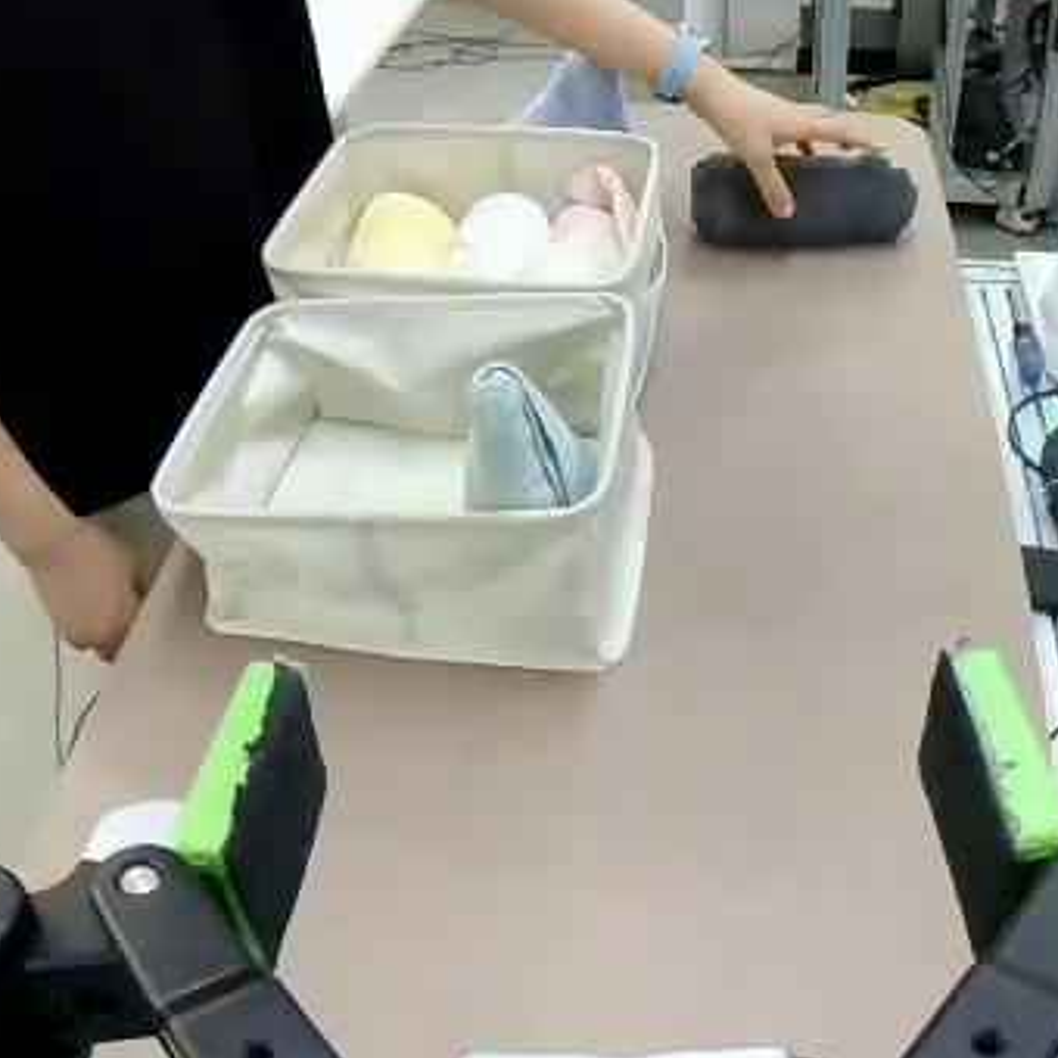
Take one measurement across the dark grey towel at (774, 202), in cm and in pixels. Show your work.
Real size ≈ 21.0 cm
Endpoints: (692, 202), (916, 202)
Apparent size = 916 - 692 = 224 px
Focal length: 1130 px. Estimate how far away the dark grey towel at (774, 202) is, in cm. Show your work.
Depth = focal length × real size / apparent size = 1130 × 21.0 / 224 = 105.9 cm
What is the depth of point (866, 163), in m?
1.003
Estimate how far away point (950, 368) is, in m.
0.894
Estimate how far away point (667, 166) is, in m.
1.168
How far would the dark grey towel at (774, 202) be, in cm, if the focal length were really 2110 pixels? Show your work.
Depth = focal length × real size / apparent size = 2110 × 21.0 / 224 = 197.8 cm
